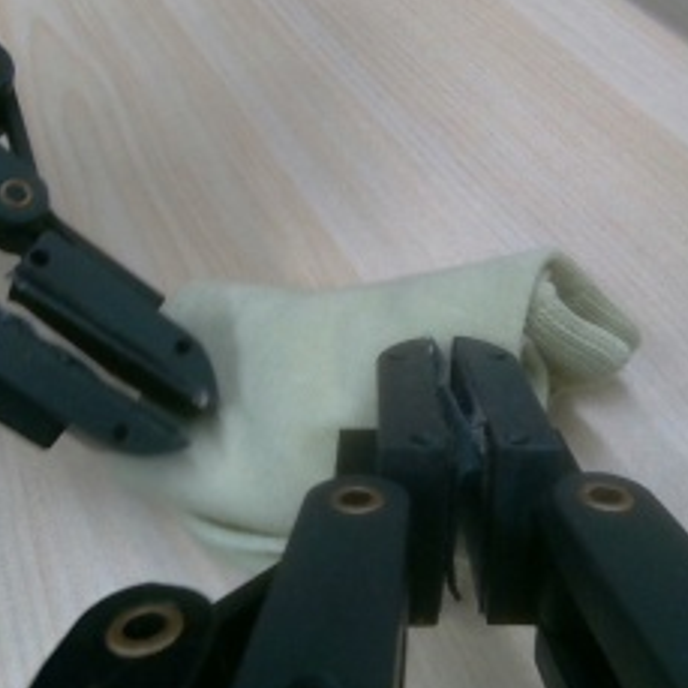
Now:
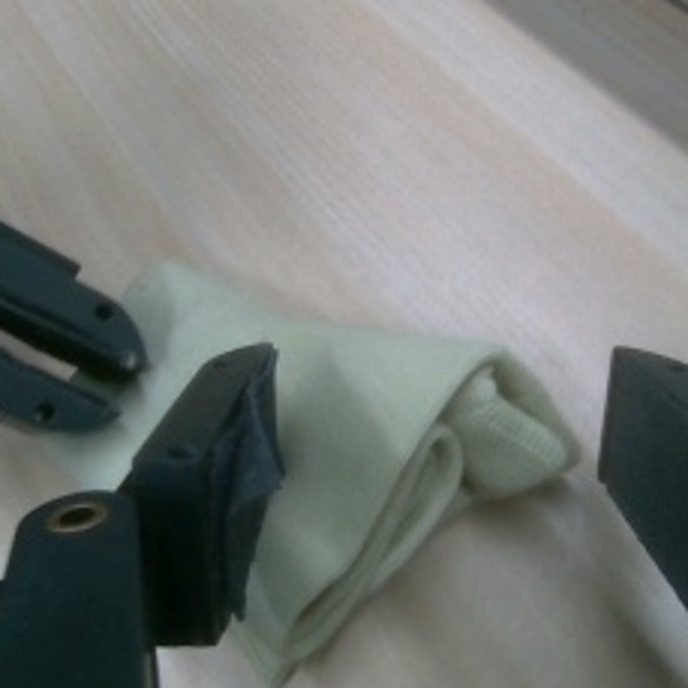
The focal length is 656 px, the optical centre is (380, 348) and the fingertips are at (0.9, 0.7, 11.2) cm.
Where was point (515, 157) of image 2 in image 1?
[649, 141]
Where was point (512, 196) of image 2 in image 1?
[646, 179]
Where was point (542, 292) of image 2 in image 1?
[680, 275]
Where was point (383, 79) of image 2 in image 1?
[512, 64]
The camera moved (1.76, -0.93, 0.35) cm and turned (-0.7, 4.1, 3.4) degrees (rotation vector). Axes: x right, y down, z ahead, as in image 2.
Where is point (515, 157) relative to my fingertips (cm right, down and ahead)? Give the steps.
Same point in image 1: (649, 141)
Lens distortion: small
Without the rotation = (649, 141) rotated by (0.7, -4.1, -3.4) degrees = (584, 124)
Parallax in x = 584 - 515 = 69 px
Pixels from centre = 584 - 380 = 204 px
Depth = (focal length * move right - pixels from centre * move ahead) / parallax = (656 * 1.76 - 204 * 0.35) / 69 = (1154.56 - 71.4) / 69 = 1083.16 / 69 = 15.7 cm
Right of the camera = (x - centre x) * depth / focal length = (515 - 380) * 15.7 / 656 = 3.2 cm
Down from the camera = (y - centre y) * depth / focal length = (157 - 348) * 15.7 / 656 = -4.6 cm
Offset = (right, down, depth) - fingertips = (3.2, -4.6, 15.7) - (0.9, 0.7, 11.2) = (2.3, -5.3, 4.5) cm
Is that point where the fingertips would close? no
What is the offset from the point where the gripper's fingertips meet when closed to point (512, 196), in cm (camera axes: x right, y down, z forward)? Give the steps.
Same point in image 1: (646, 179)
Lens distortion: small
Without the rotation = (646, 179) rotated by (0.7, -4.1, -3.4) degrees = (583, 161)
Parallax in x = 583 - 512 = 71 px
Pixels from centre = 583 - 380 = 203 px
Depth = (focal length * move right - pixels from centre * move ahead) / parallax = (656 * 1.76 - 203 * 0.35) / 71 = (1154.56 - 71.05) / 71 = 1083.51 / 71 = 15.3 cm
Right of the camera = (x - centre x) * depth / focal length = (512 - 380) * 15.3 / 656 = 3.1 cm
Down from the camera = (y - centre y) * depth / focal length = (196 - 348) * 15.3 / 656 = -3.5 cm
Offset = (right, down, depth) - fingertips = (3.1, -3.5, 15.3) - (0.9, 0.7, 11.2) = (2.2, -4.2, 4.1) cm
Is that point where the fingertips would close? no
